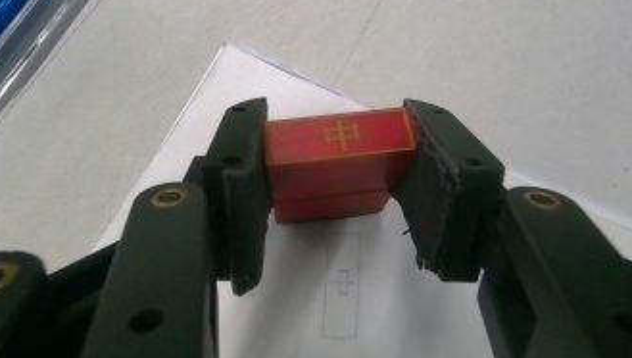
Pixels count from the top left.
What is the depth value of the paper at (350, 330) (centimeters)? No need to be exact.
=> 12 centimeters or so.
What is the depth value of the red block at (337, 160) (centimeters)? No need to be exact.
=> 10 centimeters or so.
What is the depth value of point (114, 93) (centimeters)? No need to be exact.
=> 14 centimeters or so.
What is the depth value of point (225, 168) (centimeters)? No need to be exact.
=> 8 centimeters or so.
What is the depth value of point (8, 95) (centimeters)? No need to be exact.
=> 13 centimeters or so.
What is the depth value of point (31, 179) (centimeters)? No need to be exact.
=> 13 centimeters or so.
